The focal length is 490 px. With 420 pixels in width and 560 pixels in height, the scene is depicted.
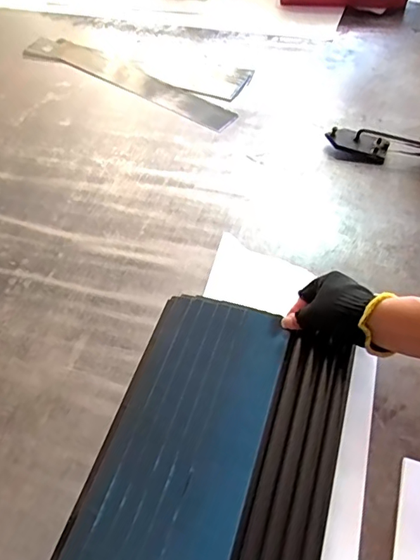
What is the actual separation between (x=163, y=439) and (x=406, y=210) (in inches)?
20.30

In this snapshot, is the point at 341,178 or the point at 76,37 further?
the point at 76,37

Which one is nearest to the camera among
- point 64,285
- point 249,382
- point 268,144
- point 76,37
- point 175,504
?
point 175,504

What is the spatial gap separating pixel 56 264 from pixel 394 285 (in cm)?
49.9

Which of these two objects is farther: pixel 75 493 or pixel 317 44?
pixel 317 44

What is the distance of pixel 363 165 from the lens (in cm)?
85.2

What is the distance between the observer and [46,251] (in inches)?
30.27

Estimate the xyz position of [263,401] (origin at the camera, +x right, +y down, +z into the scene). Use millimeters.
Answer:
(62, 140, 574)

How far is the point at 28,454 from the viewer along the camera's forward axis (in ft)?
1.904

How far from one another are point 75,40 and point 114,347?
2.843 feet

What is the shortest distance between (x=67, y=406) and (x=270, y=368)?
25.3 centimetres

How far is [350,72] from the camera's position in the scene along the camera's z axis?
1.032 metres

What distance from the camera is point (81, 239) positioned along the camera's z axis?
0.778 metres

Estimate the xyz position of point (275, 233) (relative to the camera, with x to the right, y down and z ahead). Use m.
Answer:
(0.103, -0.074, 0.778)

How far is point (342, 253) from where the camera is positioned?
735 mm

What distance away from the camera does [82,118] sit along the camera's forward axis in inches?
38.16

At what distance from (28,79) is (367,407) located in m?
0.973

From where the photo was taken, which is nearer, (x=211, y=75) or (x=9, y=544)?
(x=9, y=544)

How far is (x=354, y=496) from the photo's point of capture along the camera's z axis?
1.750 ft

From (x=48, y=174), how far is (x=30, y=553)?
1.967ft

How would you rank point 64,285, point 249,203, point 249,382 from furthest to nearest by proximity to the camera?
point 249,203, point 64,285, point 249,382

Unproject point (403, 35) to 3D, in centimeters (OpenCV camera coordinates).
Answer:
(45.5, -57.6, 114.3)

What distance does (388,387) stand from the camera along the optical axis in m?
0.602
